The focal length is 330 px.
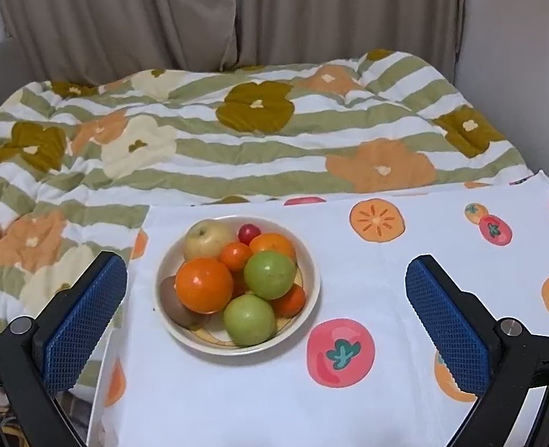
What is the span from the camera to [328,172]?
2.613ft

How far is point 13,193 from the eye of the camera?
736 millimetres

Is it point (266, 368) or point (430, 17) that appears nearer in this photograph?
point (266, 368)

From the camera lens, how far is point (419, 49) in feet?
4.188

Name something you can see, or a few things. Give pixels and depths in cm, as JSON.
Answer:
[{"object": "striped floral quilt", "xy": [270, 137], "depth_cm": 92.4}, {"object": "white fruit-print cloth", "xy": [270, 412], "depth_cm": 30.1}, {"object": "yellow apple", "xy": [208, 238], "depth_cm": 37.6}]

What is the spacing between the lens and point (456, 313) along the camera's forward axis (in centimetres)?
8.4

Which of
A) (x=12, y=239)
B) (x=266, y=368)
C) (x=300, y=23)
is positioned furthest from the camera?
(x=300, y=23)

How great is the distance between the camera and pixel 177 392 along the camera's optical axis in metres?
0.316

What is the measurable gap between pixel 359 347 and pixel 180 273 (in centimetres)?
20.8

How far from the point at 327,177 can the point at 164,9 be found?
0.935 metres

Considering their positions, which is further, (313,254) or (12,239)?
(12,239)

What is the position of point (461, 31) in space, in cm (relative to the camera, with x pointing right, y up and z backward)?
(85.9, 81.4, -113.1)

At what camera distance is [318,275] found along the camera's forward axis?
0.374 metres

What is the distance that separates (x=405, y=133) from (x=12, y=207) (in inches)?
44.84

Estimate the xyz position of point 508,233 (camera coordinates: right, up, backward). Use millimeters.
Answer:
(360, -33, -420)

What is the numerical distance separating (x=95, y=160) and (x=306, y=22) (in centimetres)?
99.1

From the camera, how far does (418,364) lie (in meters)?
0.318

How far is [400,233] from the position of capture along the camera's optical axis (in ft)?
1.459
